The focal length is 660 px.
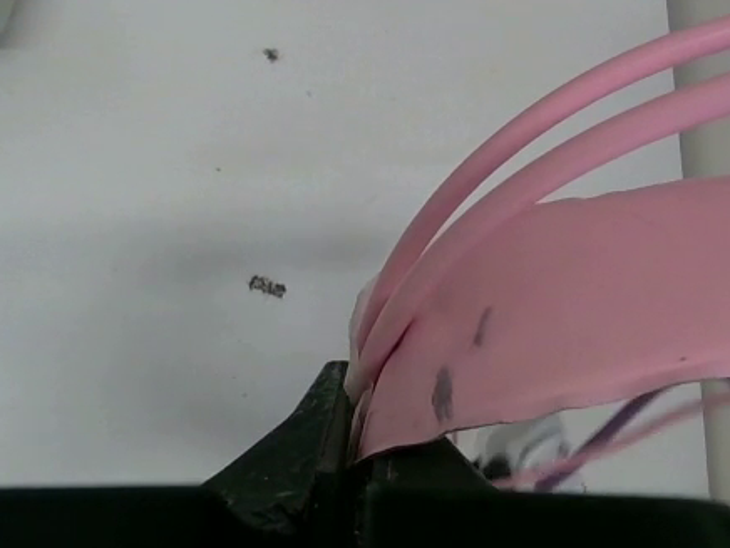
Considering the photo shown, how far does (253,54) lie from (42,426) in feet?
0.93

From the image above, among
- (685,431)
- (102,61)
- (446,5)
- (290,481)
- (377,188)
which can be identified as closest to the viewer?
(290,481)

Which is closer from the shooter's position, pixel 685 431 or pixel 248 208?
pixel 248 208

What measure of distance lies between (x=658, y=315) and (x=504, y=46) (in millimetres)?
582

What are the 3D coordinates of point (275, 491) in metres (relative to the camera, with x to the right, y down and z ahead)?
(-0.010, 0.025, 0.074)

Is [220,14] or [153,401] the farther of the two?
[220,14]

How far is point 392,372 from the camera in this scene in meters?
0.11

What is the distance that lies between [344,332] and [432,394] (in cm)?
41.4

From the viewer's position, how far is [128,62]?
0.43 meters

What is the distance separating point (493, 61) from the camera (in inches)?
24.06

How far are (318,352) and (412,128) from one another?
20.4cm

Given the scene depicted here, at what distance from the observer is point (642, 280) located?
0.09 m

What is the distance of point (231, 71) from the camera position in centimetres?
47.0

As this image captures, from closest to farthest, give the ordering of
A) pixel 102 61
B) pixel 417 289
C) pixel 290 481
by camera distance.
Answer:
pixel 290 481, pixel 417 289, pixel 102 61

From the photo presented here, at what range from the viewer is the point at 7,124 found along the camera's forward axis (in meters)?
0.39

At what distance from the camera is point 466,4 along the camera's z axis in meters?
0.60

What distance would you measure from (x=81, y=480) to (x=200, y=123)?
24.2 cm

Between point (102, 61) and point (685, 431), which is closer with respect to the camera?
point (102, 61)

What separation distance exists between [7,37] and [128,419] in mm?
238

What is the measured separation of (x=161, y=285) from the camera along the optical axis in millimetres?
437

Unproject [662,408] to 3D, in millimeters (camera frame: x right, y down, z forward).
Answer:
(344, 155, 735)

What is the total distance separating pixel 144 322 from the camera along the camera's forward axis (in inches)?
16.91

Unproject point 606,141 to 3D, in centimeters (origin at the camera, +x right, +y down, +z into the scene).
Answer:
(3.7, -2.0, 9.9)
